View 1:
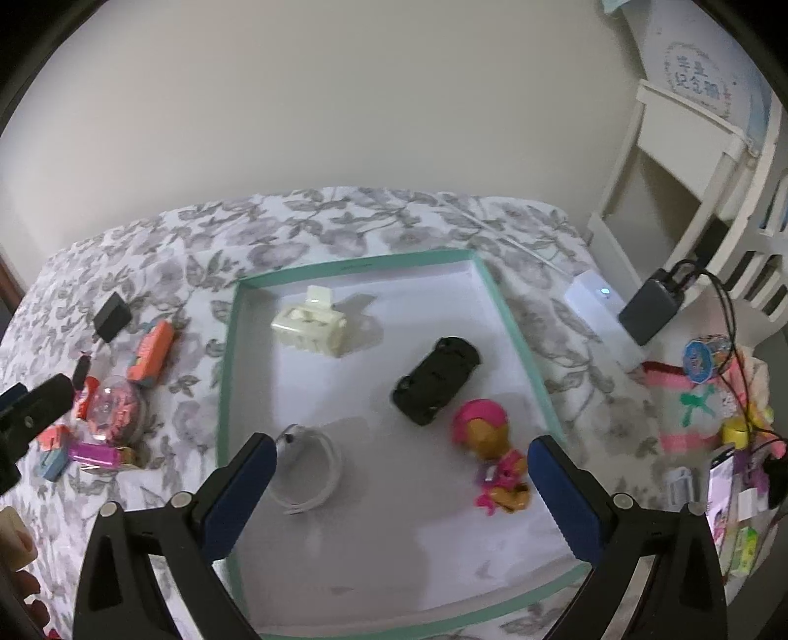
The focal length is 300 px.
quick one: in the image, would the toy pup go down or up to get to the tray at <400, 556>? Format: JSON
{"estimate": "down"}
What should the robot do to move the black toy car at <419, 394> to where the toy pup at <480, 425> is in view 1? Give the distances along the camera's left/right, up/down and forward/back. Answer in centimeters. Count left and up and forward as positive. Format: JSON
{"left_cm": -3.7, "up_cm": -1.7, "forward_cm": -2.3}
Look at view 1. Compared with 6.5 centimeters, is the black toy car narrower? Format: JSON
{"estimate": true}
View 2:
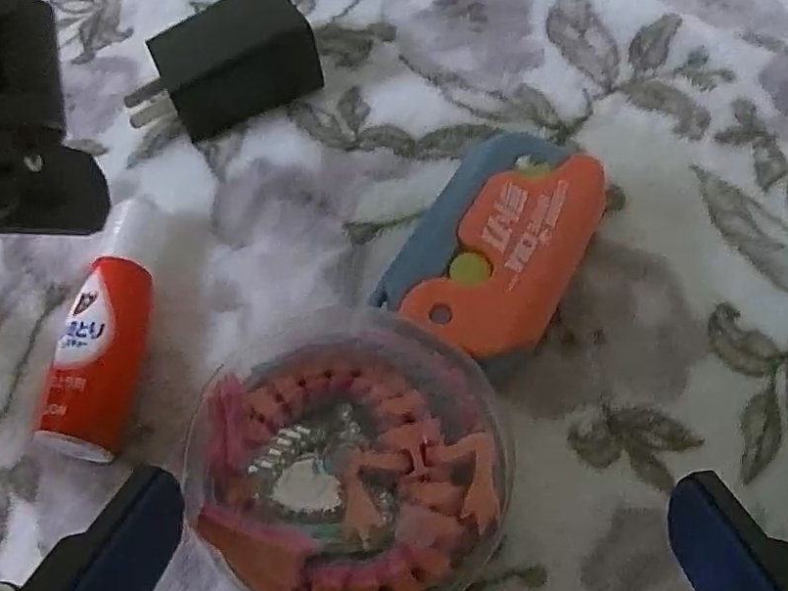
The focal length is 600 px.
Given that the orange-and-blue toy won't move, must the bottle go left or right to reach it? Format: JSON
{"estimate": "right"}
